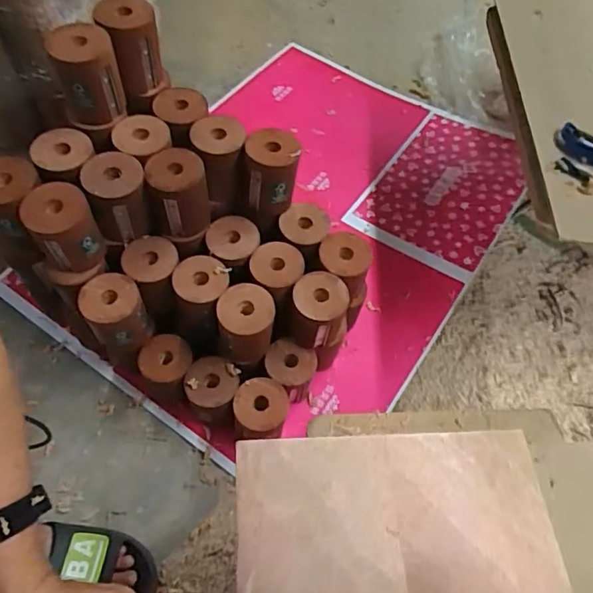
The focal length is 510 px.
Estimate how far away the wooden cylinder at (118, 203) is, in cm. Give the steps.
Edge pixels: (101, 152), (138, 237)
True span ~ 13.1 cm
Apparent span = sqrt((138 - 101)**2 + (237 - 152)**2) = 93 px
Distance from the camera = focal length * true span / apparent span = 510 * 13.1 / 93 = 71.8 cm
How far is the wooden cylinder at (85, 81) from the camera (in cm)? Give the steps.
Edge pixels: (71, 23), (105, 126)
True span ~ 14.5 cm
Apparent span = sqrt((105 - 71)**2 + (126 - 23)**2) = 108 px
Distance from the camera = focal length * true span / apparent span = 510 * 14.5 / 108 = 68.5 cm
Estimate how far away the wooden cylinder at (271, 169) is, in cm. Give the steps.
Edge pixels: (273, 128), (271, 222)
True span ~ 14.1 cm
Apparent span = sqrt((273 - 271)**2 + (222 - 128)**2) = 94 px
Distance from the camera = focal length * true span / apparent span = 510 * 14.1 / 94 = 76.5 cm
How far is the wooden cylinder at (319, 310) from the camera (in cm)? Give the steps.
Edge pixels: (315, 271), (315, 349)
True span ~ 11.6 cm
Apparent span = 349 - 271 = 78 px
Distance from the camera = focal length * true span / apparent span = 510 * 11.6 / 78 = 75.8 cm
